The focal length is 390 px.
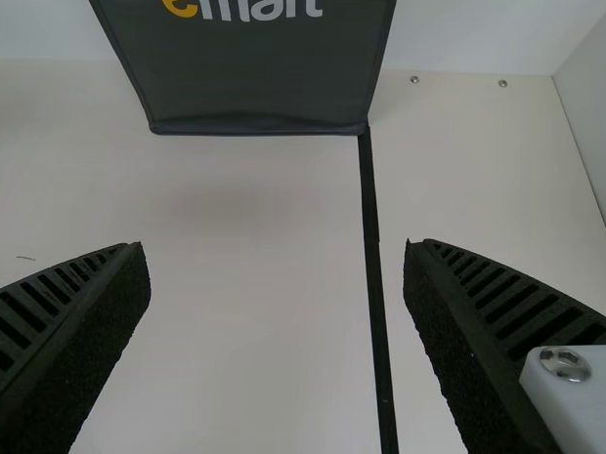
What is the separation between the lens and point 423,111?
0.57 metres

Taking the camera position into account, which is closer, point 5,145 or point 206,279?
point 206,279

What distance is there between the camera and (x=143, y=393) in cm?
39.0

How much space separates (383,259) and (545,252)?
209mm

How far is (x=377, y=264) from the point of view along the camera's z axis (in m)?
0.46

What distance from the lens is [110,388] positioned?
0.39 metres

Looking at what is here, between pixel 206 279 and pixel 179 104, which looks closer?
pixel 206 279

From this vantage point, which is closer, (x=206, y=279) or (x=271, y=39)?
(x=271, y=39)

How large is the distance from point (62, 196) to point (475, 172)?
1.787 feet

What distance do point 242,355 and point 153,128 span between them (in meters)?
0.32

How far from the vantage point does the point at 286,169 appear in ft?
1.68

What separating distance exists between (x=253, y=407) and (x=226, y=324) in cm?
9.0

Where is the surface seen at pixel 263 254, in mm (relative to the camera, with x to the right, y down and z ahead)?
(-47, 33, 460)

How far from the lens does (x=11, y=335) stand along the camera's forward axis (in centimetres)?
7.4

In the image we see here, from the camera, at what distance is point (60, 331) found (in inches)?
2.97

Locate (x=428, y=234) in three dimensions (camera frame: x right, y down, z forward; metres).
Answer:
(0.157, 0.010, 0.481)

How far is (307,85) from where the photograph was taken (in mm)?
453

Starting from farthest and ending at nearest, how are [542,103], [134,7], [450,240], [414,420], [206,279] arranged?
1. [542,103]
2. [450,240]
3. [206,279]
4. [414,420]
5. [134,7]

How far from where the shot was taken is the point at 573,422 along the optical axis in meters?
0.05

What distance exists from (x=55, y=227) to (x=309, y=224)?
1.019 ft

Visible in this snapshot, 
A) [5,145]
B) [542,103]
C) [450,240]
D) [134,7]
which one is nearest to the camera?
[134,7]

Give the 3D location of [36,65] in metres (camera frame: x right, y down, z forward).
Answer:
(-0.402, -0.244, 0.574)

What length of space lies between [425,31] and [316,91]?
8.31 inches
